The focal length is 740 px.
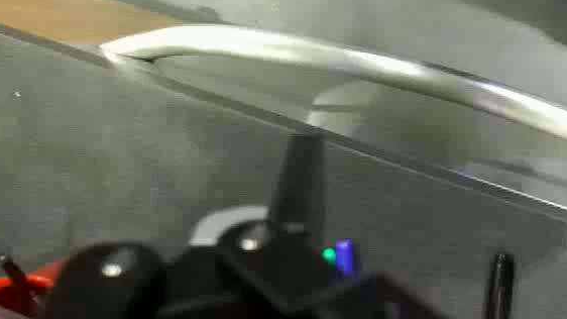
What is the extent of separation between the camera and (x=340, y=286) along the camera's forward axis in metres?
0.098

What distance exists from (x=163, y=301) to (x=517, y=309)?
36.1 centimetres

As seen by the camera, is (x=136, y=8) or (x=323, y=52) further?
(x=136, y=8)

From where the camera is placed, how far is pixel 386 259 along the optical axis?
1.479 feet

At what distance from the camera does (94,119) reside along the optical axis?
496 mm

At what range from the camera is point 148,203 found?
0.492 m

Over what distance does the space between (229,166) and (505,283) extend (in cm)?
18.2

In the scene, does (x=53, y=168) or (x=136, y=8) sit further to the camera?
(x=136, y=8)

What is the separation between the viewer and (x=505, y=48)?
4.017ft

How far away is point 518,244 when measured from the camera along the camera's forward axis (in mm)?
426

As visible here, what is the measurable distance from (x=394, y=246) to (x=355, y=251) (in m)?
0.024

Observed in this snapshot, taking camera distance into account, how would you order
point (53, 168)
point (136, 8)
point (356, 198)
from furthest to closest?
point (136, 8)
point (53, 168)
point (356, 198)

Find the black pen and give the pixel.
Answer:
(13, 273)

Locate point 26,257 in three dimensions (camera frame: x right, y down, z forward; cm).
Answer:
(-16.5, 6.2, 52.4)

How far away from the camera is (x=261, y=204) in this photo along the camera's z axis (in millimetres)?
470

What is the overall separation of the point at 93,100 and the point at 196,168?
3.18 inches

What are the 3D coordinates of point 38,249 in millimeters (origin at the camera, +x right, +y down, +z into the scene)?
(-156, 57, 521)

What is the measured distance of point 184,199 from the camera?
19.09 inches
